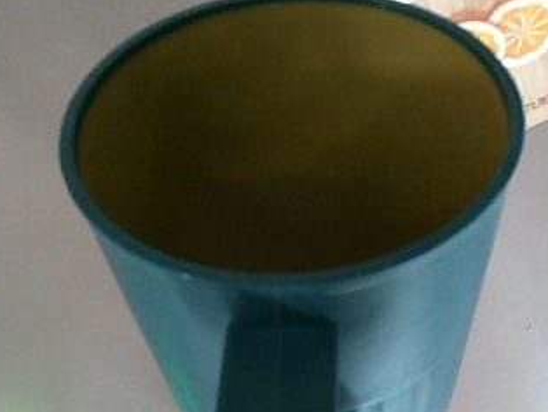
Between the surface at (527,159) and the surface at (178,301), the one more in the foreground is the surface at (178,301).
The camera's distance to the surface at (161,44) comes out to 5.9 inches.
Relative to the camera, the surface at (56,191) sits at a depth of 20.6 inches.
Between the surface at (41,7) and the surface at (407,299), the object deeper in the scene is the surface at (41,7).
